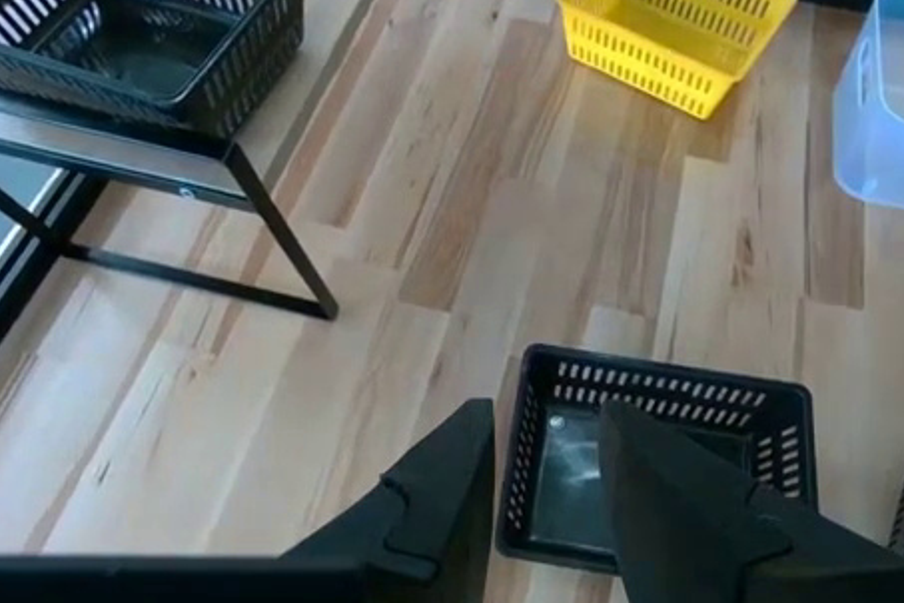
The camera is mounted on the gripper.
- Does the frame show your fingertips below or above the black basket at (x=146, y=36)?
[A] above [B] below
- [B]
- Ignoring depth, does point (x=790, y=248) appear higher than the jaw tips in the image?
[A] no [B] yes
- [B]
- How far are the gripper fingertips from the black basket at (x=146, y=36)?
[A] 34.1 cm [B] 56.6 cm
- [A]
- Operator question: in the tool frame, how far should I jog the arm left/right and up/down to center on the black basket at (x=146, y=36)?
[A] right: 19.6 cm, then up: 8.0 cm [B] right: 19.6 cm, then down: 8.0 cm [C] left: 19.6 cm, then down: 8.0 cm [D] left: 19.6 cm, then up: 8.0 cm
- [D]
